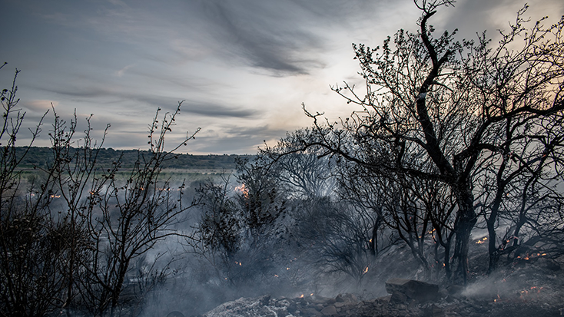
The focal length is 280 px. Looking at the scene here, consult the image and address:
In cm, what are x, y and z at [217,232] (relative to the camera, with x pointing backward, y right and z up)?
(-1319, -303, -344)

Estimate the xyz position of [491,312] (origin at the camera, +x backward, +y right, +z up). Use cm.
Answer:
(-582, 431, -316)

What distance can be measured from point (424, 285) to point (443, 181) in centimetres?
275

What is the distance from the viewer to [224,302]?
13.5 m

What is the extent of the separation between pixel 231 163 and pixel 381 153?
6104 centimetres

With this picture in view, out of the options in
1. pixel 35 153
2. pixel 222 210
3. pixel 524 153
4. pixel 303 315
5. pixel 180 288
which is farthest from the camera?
pixel 35 153

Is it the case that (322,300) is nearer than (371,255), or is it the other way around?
(322,300)

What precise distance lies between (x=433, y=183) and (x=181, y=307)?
13767 millimetres

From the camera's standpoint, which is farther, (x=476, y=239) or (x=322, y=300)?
(x=476, y=239)

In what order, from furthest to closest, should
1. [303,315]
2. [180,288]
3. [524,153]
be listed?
[180,288] > [303,315] > [524,153]

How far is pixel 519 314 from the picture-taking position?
5.48 meters

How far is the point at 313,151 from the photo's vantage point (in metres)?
27.2

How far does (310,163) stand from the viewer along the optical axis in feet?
89.7

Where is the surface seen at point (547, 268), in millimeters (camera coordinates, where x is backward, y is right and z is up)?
(-7242, 6793, -2812)

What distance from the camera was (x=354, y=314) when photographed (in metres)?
7.10

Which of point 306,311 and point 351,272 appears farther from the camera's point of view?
point 351,272

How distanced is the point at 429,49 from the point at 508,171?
329cm

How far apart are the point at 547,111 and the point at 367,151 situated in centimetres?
318

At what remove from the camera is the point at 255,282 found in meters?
15.5

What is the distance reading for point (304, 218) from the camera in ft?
50.6

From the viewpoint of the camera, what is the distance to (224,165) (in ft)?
208

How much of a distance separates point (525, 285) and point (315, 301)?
580 cm

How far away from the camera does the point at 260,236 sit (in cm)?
1560
